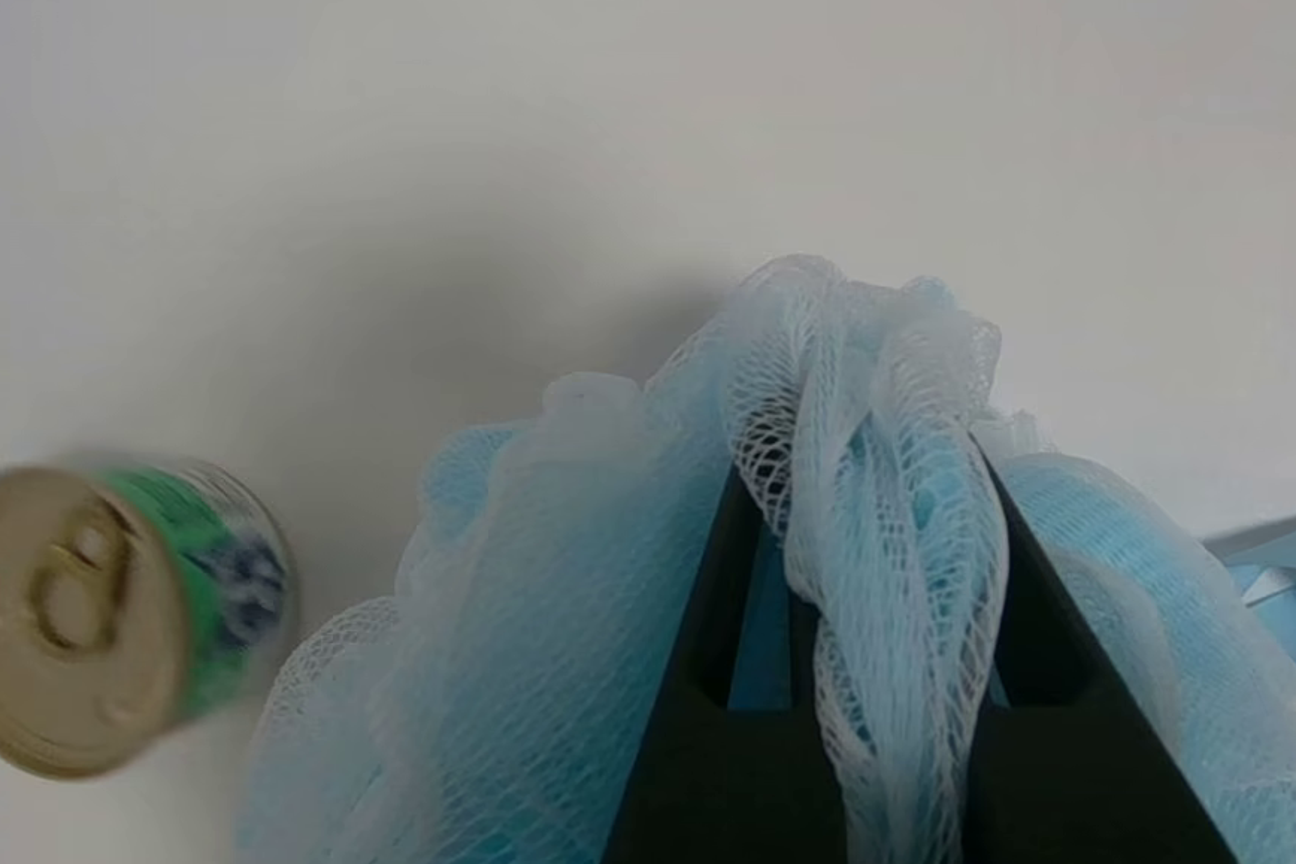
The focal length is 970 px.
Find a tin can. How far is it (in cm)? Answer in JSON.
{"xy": [105, 615], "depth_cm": 20.2}
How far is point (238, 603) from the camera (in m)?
0.21
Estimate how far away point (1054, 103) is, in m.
0.18
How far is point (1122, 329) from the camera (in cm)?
17.9
